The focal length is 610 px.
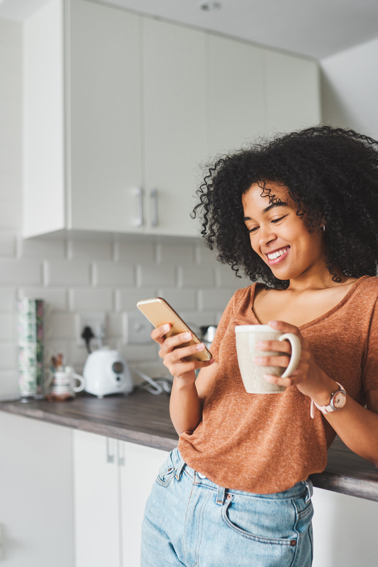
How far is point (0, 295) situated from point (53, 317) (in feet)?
0.70

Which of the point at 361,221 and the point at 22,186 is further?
the point at 22,186

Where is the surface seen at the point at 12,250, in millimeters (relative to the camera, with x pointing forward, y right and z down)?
(2171, -631, -118)

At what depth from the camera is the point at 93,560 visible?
82.2 inches

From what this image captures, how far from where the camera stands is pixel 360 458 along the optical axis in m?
1.10

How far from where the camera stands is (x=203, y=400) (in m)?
1.12

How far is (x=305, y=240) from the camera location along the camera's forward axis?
1.04 meters

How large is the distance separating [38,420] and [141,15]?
1.44m

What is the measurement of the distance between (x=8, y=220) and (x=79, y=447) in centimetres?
86

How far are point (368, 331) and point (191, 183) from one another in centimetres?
137

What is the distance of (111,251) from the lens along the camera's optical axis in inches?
94.1

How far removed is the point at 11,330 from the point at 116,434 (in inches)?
31.1

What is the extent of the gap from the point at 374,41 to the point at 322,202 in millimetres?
1621

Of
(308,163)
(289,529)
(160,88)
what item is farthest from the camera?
(160,88)

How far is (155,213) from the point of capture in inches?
84.2

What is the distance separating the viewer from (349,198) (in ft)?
3.45

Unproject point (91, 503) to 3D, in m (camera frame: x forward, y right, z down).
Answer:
(2.12, -0.34, 0.78)

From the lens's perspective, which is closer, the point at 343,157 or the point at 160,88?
the point at 343,157

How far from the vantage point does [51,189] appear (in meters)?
2.03

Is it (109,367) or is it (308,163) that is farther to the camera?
(109,367)

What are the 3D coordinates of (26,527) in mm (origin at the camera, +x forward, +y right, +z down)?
(2135, -578, 870)

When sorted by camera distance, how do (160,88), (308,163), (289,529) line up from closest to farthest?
(289,529) < (308,163) < (160,88)

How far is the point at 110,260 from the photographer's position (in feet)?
7.82
